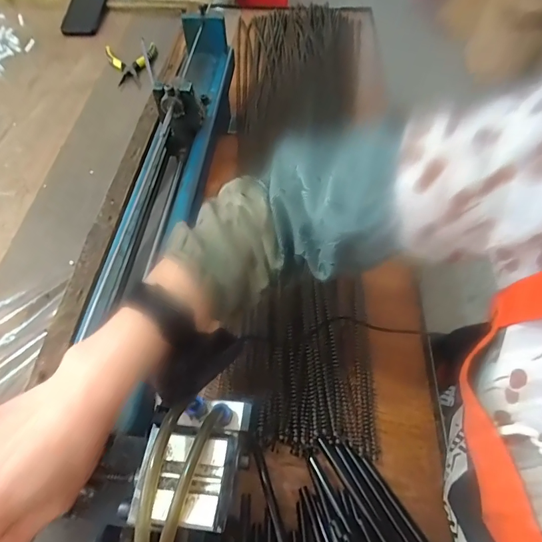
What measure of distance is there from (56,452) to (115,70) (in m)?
0.789

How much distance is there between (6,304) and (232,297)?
37.5 centimetres

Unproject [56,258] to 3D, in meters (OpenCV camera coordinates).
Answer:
(-0.301, -0.017, 0.539)

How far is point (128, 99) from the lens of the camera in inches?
28.94

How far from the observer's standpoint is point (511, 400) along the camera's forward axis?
0.227 metres

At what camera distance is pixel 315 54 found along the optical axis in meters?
0.818

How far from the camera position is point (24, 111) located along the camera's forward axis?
0.740 metres

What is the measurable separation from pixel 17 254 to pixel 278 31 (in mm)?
743

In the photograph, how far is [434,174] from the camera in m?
0.234

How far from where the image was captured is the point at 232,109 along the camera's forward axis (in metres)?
0.739

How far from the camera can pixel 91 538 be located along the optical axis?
30.1 cm

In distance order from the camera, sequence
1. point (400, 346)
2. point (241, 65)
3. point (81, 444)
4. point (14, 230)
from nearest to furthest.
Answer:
point (81, 444) < point (400, 346) < point (14, 230) < point (241, 65)

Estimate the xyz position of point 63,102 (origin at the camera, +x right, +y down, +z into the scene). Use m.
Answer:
(-0.398, -0.322, 0.736)

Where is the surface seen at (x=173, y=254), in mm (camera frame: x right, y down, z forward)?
(-74, -12, 291)

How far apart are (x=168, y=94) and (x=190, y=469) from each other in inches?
17.48

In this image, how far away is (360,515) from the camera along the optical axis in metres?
0.362

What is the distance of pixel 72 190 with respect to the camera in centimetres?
63.0

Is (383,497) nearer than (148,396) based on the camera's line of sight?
No

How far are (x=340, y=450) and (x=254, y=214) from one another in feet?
0.842

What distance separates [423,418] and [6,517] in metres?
0.369

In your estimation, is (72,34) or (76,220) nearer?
(76,220)

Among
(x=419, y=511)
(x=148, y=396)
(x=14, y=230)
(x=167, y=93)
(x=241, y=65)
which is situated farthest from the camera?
(x=241, y=65)

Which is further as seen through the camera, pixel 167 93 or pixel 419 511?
pixel 167 93
